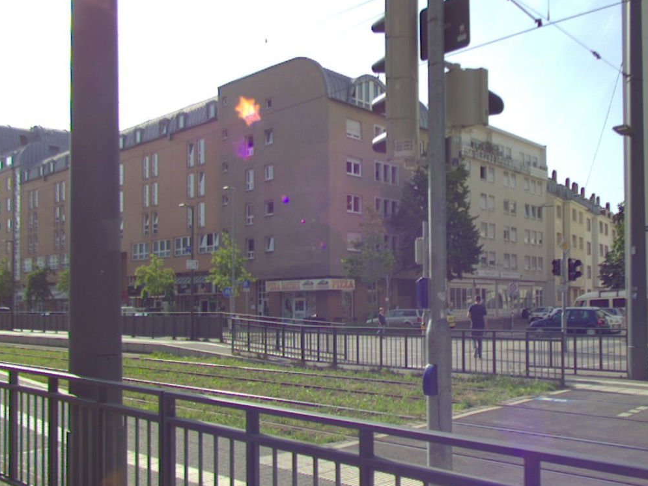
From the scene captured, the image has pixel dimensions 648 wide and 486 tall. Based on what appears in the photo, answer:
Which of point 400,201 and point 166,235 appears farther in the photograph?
point 166,235

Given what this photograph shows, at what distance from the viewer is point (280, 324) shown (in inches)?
765

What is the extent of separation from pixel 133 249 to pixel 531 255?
4214cm

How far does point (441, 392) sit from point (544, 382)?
184cm

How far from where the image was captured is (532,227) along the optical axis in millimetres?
70512

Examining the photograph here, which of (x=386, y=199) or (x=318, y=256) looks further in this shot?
(x=386, y=199)

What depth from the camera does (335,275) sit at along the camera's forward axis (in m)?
46.3

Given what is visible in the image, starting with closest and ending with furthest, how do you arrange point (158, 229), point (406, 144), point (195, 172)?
point (406, 144) < point (195, 172) < point (158, 229)

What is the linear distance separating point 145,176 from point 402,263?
3011 cm

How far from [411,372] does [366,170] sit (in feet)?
122

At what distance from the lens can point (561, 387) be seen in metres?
10.9

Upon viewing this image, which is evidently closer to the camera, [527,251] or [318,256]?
[318,256]

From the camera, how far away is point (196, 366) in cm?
1685

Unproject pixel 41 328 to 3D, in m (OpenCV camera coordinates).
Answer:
(-13.54, 4.01, 31.76)

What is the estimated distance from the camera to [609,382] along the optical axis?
1152cm

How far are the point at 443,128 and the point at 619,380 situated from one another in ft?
30.7

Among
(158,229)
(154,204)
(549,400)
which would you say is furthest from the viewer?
(154,204)

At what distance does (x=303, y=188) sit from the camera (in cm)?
4824

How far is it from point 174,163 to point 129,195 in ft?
28.2

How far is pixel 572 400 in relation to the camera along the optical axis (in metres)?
9.48

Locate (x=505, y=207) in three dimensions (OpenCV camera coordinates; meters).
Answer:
(18.98, -3.59, 67.31)

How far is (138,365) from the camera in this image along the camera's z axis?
17391 mm

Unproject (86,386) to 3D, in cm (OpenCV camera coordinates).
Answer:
(-444, 264, 1232)
